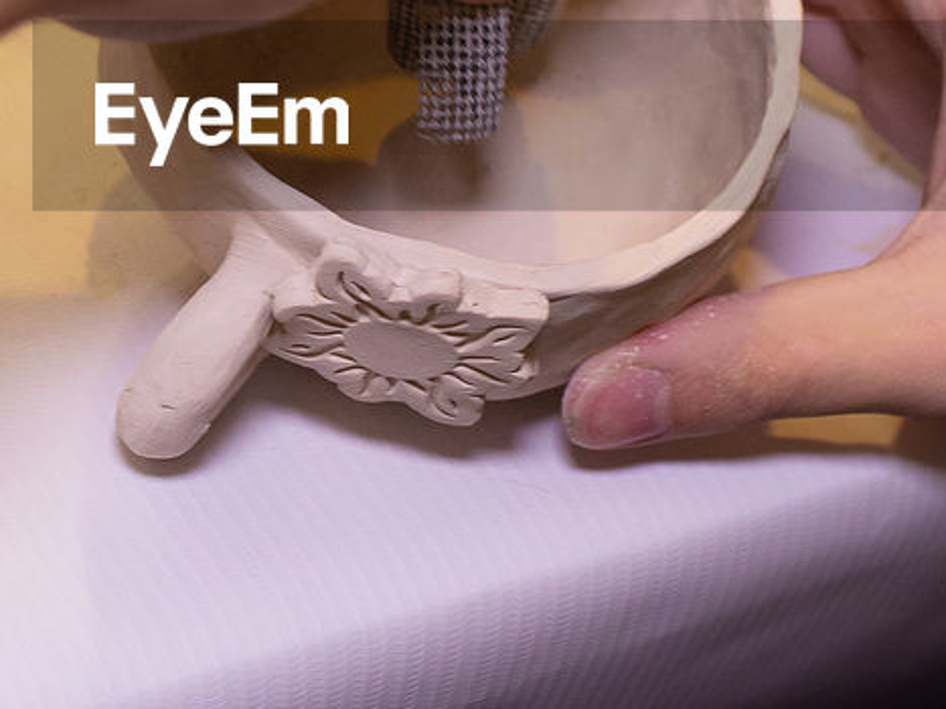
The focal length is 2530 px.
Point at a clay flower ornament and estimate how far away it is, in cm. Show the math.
Position in the image: (406, 333)
Opposite edges: (270, 304), (529, 357)
Apparent size = √((529 − 270)² + (357 − 304)²) = 264 px
Actual size ≈ 4.2 cm
Distance = focal length × actual size ÷ apparent size = 2530 × 4.2 ÷ 264 = 40.2 cm
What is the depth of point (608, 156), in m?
0.504
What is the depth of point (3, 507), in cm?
42.8
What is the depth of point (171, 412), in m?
0.410
